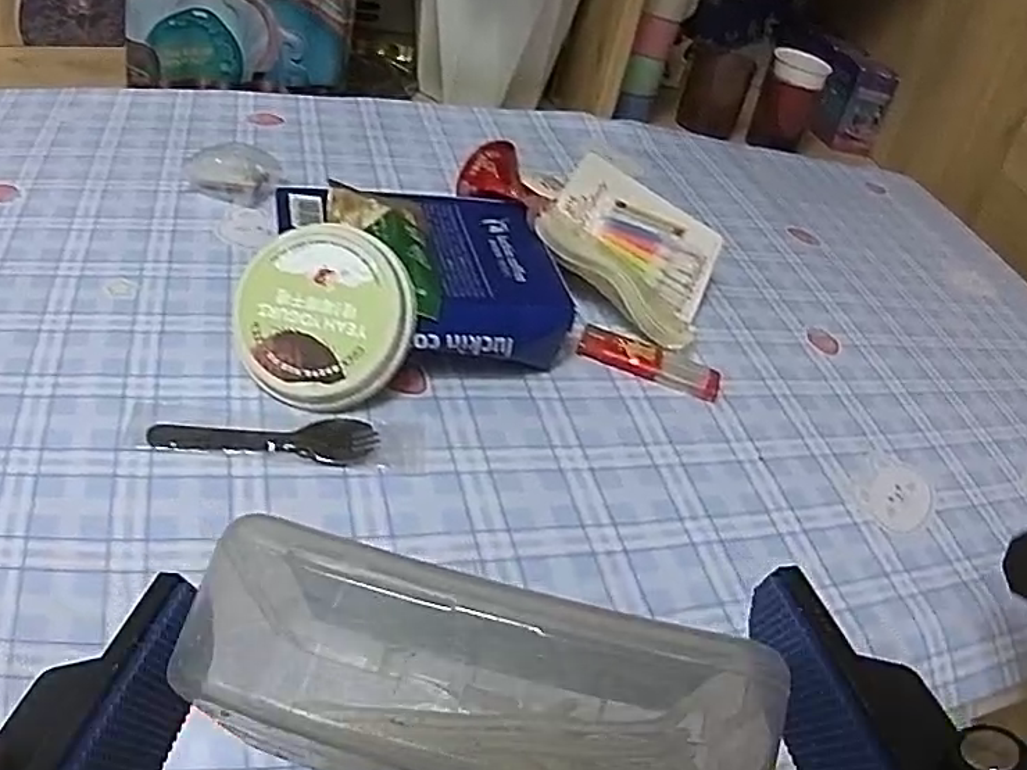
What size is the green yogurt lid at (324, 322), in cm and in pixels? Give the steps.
Actual size ≈ 8.7 cm
Opposite edges: (324, 224), (324, 409)
Apparent size = 409 - 224 = 185 px
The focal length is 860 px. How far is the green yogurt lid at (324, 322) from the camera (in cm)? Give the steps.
Depth = focal length × actual size / apparent size = 860 × 8.7 / 185 = 40.4 cm
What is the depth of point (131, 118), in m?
0.61
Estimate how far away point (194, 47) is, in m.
0.67
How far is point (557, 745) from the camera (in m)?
0.09
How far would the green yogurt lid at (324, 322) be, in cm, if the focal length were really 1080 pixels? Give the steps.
Depth = focal length × actual size / apparent size = 1080 × 8.7 / 185 = 50.8 cm
